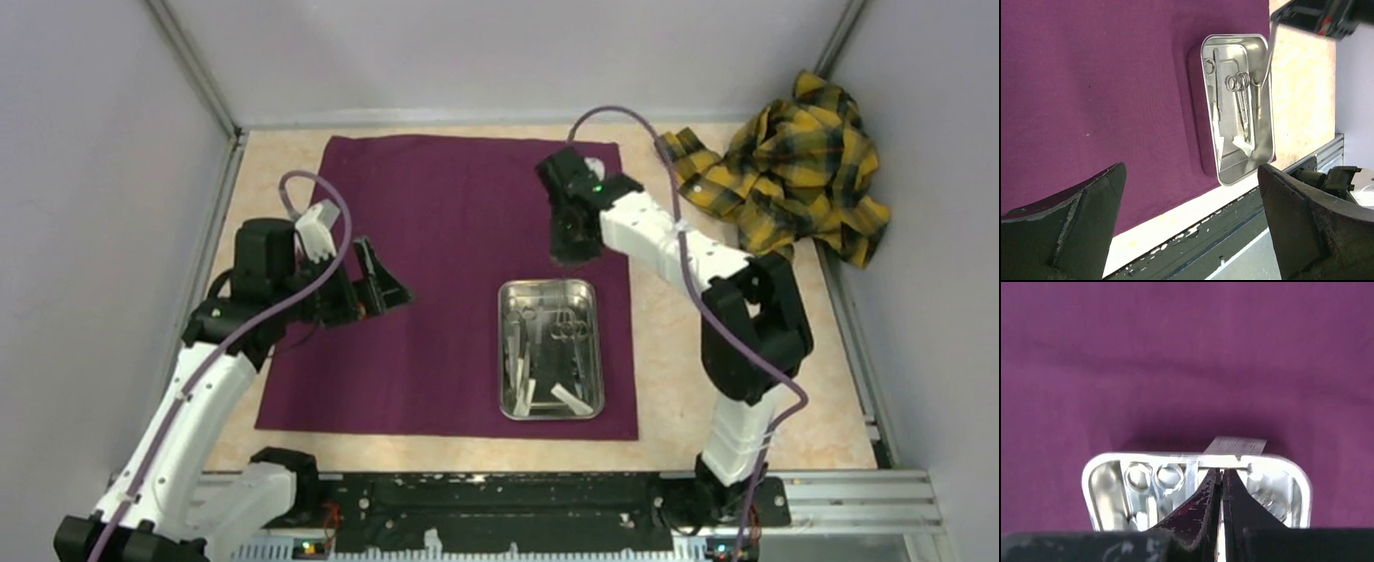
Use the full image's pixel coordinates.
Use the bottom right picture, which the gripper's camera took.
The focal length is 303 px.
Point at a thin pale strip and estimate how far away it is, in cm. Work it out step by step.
Pixel: (1235, 444)
Endpoints: (1208, 444), (1264, 448)
Size in the image = sqrt((1264 - 1208)**2 + (448 - 444)**2) = 56 px
Actual size ~ 4.0 cm
Distance from the camera = focal length * actual size / size in the image = 303 * 4.0 / 56 = 21.6 cm
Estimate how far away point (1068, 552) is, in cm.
3.2
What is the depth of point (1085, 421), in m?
0.244
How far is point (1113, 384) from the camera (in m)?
0.229
